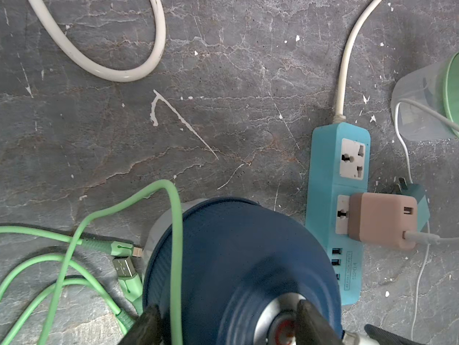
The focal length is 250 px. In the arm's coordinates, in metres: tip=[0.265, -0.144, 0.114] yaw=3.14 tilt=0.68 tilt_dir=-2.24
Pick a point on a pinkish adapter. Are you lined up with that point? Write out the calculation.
Pinkish adapter: at (379, 217)
Where the gripper would land if lowered vertically: (228, 318)
Offset right in the image ≈ 0.158 m
Offset up in the image ≈ 0.025 m
Image right, in the arm's axes = (cos(yaw), sin(yaw)) = (cos(3.14), sin(3.14)) = (-1.000, 0.002)
Image up, in the arm's axes = (-sin(yaw), cos(yaw)) = (-0.002, -1.000)
Move = offset right * image right + offset up * image up = 0.158 * (-1.000, 0.002) + 0.025 * (-0.002, -1.000) = (-0.158, -0.025) m
Goal = tip + move = (0.265, -0.144) + (-0.158, -0.025) = (0.107, -0.169) m
Distance to move = sqrt((-0.158)^2 + (-0.025)^2) = 0.160 m
Lined up (within 0.02 m)? 0.160 >= 0.02, so no
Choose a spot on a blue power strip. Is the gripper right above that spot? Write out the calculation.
Blue power strip: at (339, 182)
Where the gripper would land if lowered vertically: (228, 318)
Offset right in the image ≈ 0.148 m
Offset up in the image ≈ 0.052 m
Image right, in the arm's axes = (cos(yaw), sin(yaw)) = (cos(3.14), sin(3.14)) = (-1.000, 0.002)
Image up, in the arm's axes = (-sin(yaw), cos(yaw)) = (-0.002, -1.000)
Move = offset right * image right + offset up * image up = 0.148 * (-1.000, 0.002) + 0.052 * (-0.002, -1.000) = (-0.148, -0.052) m
Goal = tip + move = (0.265, -0.144) + (-0.148, -0.052) = (0.117, -0.196) m
Distance to move = sqrt((-0.148)^2 + (-0.052)^2) = 0.157 m
Lined up (within 0.02 m)? 0.157 >= 0.02, so no
